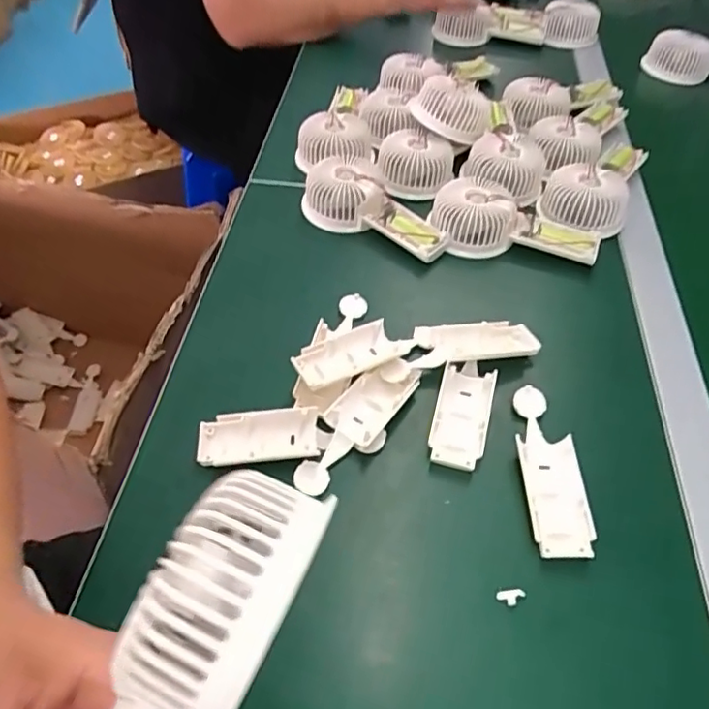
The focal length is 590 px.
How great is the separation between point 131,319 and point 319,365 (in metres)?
0.769

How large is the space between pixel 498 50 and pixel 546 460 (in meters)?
0.634

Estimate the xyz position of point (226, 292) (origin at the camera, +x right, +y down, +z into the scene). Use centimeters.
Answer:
(-13.2, -6.4, 61.0)

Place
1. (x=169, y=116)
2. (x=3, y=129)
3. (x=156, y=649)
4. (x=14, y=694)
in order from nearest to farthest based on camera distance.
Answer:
1. (x=156, y=649)
2. (x=14, y=694)
3. (x=169, y=116)
4. (x=3, y=129)

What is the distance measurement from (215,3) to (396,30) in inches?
10.51

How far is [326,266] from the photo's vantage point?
0.544 m

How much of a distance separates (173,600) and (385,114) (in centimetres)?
60.5

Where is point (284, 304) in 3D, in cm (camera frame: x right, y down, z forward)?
(-6.9, -4.9, 58.2)

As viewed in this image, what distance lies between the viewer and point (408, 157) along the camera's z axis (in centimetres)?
61.1

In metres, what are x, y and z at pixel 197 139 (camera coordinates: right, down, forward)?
(-0.311, -0.423, 1.172)

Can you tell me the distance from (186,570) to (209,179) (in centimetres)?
120.4

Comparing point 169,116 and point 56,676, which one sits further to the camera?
point 169,116

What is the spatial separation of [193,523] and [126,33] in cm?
127.0

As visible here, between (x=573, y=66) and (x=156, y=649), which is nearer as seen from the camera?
(x=156, y=649)

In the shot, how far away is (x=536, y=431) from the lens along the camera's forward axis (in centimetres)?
44.8

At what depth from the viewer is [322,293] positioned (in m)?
0.546

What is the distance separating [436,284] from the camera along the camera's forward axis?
22.14 inches

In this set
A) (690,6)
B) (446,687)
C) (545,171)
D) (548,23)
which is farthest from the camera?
(690,6)

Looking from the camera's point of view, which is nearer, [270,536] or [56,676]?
[270,536]

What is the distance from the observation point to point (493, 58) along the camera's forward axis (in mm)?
813

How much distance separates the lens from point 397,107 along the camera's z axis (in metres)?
0.669

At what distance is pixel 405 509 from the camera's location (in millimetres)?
418

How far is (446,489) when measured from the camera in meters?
0.427
